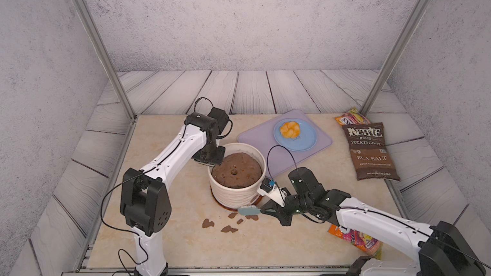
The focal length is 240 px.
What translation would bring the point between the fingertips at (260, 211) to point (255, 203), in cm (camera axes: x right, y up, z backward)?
-0.7, -0.5, -10.4
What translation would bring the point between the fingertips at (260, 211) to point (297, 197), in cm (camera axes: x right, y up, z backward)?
10.0, 6.5, 8.3
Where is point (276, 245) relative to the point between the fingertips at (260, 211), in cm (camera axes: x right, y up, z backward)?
5.9, -12.9, -3.8
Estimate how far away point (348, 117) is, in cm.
117.9
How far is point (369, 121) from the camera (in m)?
1.199
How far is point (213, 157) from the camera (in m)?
0.768
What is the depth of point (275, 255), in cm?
81.8
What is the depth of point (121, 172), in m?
1.032
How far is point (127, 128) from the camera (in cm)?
124.5
